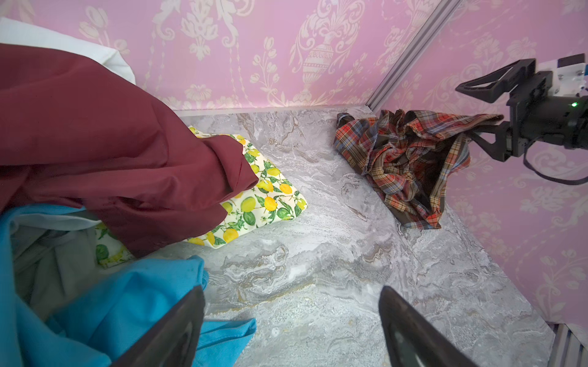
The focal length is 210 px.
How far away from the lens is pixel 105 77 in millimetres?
209

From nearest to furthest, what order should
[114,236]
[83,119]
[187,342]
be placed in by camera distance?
[187,342]
[83,119]
[114,236]

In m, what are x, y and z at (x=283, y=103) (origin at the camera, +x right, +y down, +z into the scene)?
(-0.022, -0.196, 0.568)

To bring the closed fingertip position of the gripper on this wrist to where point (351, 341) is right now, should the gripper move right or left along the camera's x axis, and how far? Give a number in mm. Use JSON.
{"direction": "right", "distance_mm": 89}

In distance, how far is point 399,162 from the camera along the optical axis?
47.8 centimetres

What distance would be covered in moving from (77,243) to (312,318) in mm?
303

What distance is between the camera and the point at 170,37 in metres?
0.334

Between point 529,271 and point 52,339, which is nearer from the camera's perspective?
point 52,339

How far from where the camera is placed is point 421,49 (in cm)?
60.7

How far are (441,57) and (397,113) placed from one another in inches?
10.15

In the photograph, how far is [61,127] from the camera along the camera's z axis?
16.2 centimetres

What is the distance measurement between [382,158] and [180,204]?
389 mm

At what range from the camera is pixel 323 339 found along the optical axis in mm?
292

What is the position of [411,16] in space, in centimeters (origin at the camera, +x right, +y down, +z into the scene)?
(30.7, -39.5, 53.0)

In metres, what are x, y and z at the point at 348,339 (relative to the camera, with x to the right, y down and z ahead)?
(0.083, 0.220, 0.303)

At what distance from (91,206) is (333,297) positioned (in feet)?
1.067

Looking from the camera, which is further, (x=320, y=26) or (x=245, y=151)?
(x=320, y=26)

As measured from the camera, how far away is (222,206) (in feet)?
0.917

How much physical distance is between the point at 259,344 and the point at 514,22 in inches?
30.72

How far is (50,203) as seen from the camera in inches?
6.89

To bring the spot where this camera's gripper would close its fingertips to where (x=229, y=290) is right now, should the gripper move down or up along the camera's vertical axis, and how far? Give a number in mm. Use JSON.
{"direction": "down", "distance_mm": 91}

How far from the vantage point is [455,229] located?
1.743 ft

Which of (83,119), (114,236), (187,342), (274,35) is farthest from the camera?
(274,35)

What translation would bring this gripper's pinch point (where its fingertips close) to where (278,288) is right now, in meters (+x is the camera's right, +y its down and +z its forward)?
(-0.020, 0.100, 0.213)

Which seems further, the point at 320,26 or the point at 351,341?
the point at 320,26

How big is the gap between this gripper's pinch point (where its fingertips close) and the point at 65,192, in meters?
0.201

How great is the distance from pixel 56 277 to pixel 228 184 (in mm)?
194
